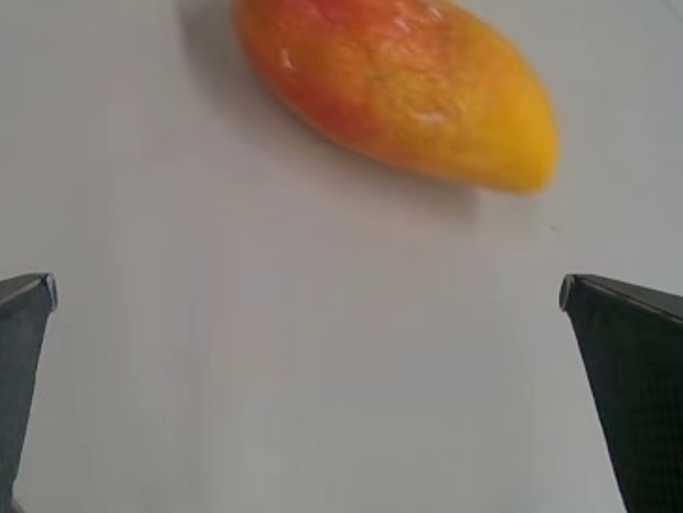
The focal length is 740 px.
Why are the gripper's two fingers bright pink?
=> The gripper's fingers aren't pink; they are dark grey or black.
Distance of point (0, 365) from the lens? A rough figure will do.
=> 3 inches
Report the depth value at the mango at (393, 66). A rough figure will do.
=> 9 inches
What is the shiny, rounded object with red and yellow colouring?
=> It looks like a mango, possibly an artificial one.
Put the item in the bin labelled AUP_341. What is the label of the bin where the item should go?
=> AUP_341
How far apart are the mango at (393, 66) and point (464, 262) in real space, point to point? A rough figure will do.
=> 3 inches
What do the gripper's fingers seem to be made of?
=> They seem to be made of dark plastic or rubber.
